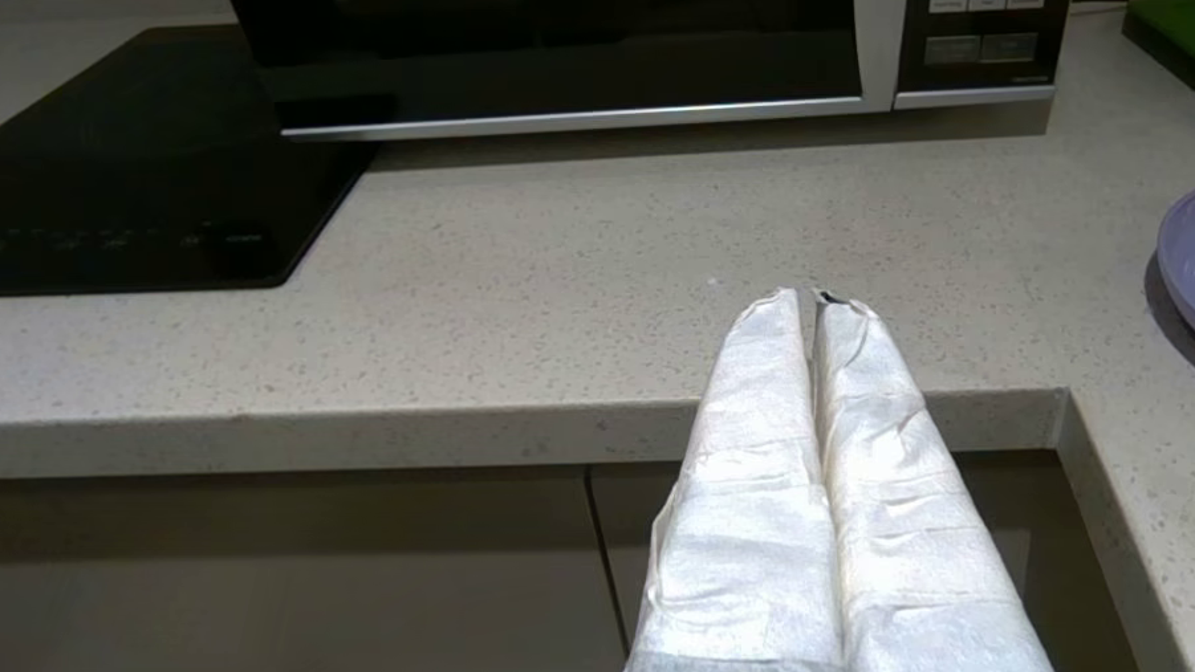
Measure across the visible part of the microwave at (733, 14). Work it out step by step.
Physical span ≈ 47.8 cm
Opposite edges: (236, 14), (1065, 14)
Span in pixels = 1065 − 236 = 829 px
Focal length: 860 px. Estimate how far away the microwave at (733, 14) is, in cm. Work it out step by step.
Distance from the camera = focal length × physical span ÷ span in pixels = 860 × 47.8 ÷ 829 = 49.6 cm
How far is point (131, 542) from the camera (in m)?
0.481
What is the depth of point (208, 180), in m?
0.560
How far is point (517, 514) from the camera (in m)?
0.446
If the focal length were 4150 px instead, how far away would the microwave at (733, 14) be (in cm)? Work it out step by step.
Distance from the camera = focal length × physical span ÷ span in pixels = 4150 × 47.8 ÷ 829 = 239.3 cm
